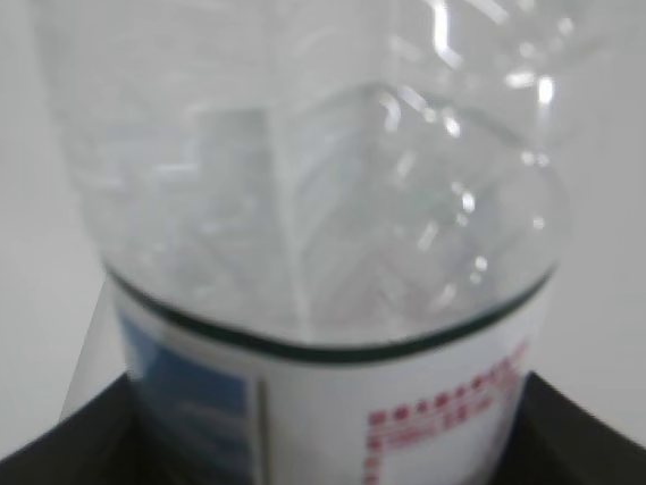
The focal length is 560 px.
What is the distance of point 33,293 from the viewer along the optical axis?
1.406ft

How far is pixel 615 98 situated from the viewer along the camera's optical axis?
1.123 feet

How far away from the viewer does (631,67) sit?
344 millimetres

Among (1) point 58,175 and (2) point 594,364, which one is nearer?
(2) point 594,364

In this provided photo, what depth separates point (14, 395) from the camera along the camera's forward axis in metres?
0.41

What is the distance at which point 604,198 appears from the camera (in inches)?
12.85

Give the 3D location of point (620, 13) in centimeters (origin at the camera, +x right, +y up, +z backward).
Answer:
(19.2, 14.8, -35.9)

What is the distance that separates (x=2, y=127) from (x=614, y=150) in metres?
0.40

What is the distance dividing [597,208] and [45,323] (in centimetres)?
40.5

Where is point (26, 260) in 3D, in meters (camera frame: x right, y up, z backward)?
(-0.221, -0.013, -0.420)

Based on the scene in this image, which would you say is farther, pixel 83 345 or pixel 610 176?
pixel 83 345

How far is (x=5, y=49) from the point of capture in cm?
39.1

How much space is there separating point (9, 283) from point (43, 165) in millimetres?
94

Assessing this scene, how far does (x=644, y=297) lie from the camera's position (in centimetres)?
30.4

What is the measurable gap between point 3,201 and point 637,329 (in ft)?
1.35

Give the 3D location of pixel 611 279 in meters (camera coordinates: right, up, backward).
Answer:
(0.161, -0.021, -0.312)

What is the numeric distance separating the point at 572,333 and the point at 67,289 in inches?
15.11

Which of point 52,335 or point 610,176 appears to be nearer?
point 610,176

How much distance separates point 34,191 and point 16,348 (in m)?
0.12

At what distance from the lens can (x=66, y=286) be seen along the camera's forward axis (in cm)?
46.5

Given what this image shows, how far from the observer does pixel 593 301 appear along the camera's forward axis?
0.31m
